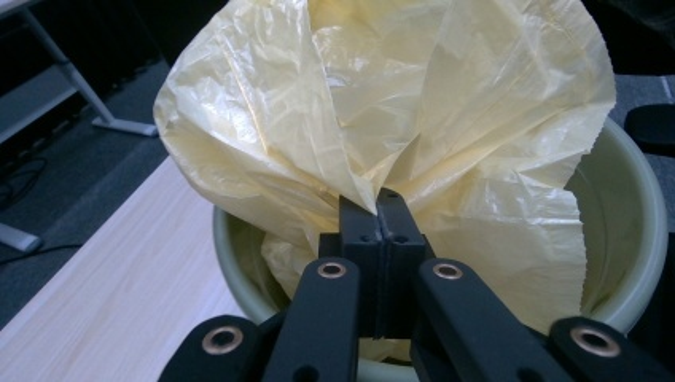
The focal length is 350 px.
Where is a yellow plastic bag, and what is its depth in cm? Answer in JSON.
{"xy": [382, 120], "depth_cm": 13.9}
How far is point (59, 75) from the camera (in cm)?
177.1
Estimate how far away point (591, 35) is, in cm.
12.7
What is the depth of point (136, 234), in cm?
45.3
